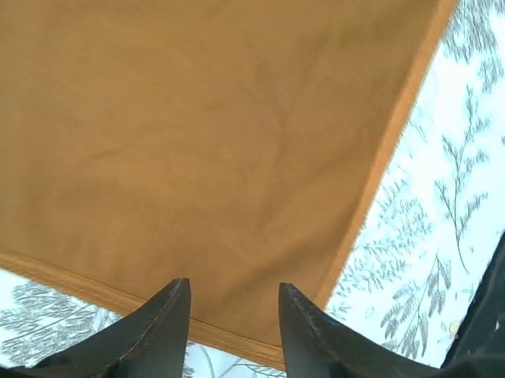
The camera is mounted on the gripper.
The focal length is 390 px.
Prompt: How far left or right of the fingertips is the floral sheet @ (x=491, y=95)?
Response: Right by 15.2cm

Prompt: How far left or right of the fingertips is the cloth @ (x=121, y=147)?
Response: Left by 5.9cm

Prompt: The cloth @ (x=121, y=147): how far in front of the fingers, along the direction the hand points?
Response: 8.5cm

